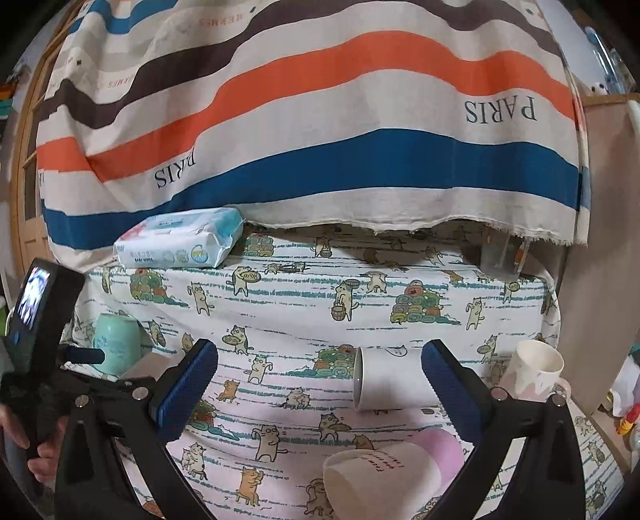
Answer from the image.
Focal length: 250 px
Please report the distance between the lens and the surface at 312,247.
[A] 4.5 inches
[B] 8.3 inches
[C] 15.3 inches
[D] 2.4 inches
C

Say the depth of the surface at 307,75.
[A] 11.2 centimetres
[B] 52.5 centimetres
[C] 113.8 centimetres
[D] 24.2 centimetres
D

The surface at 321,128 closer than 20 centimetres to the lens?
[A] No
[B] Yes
A

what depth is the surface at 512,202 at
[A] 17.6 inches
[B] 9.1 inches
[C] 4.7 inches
B

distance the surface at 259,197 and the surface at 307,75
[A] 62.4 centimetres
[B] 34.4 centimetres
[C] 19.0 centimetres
C

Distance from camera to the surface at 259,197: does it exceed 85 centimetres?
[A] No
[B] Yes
A

